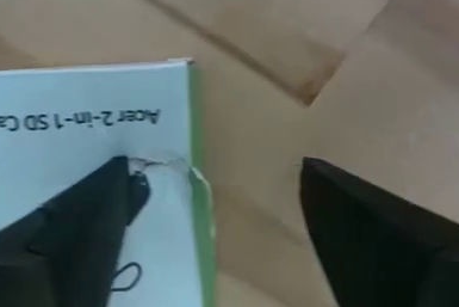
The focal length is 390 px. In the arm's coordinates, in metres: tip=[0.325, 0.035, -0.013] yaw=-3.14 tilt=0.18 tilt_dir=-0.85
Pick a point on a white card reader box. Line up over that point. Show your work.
White card reader box: at (44, 155)
Spot straight below the gripper: (223, 176)
Gap right in the picture ≈ -0.045 m
Gap up in the picture ≈ 0.008 m
Picture right, in the arm's axes = (cos(yaw), sin(yaw)) = (cos(-3.14), sin(-3.14)) = (-1.000, -0.002)
Picture up, in the arm's axes = (-sin(yaw), cos(yaw)) = (0.002, -1.000)
Move = gap right × picture right + gap up × picture up = -0.045 × (-1.000, -0.002) + 0.008 × (0.002, -1.000) = (0.045, -0.008) m
Goal = tip + move = (0.325, 0.035) + (0.045, -0.008) = (0.370, 0.027) m
Distance to move = √(0.045² + (-0.008)²) = 0.046 m
Already lined up (within 0.02 m)? 0.046 ≥ 0.02, so no
